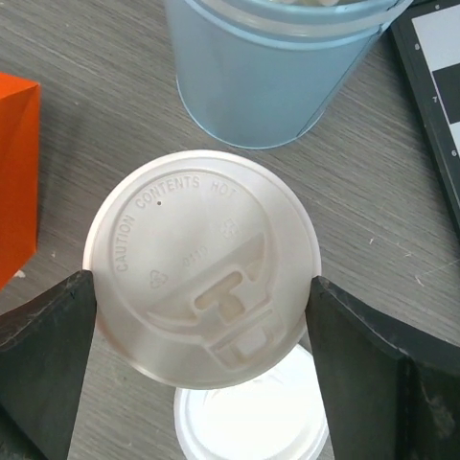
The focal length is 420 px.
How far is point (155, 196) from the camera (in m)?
0.146
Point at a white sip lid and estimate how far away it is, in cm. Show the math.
Position in the image: (201, 261)
Opposite edges: (174, 153), (233, 384)
Size in the image = √((233 - 174)² + (384 - 153)²) = 238 px
Physical size ≈ 8.2 cm
Distance = focal length · physical size / size in the image = 420 · 8.2 / 238 = 14.5 cm
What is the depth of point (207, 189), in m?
0.147
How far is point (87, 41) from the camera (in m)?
0.280
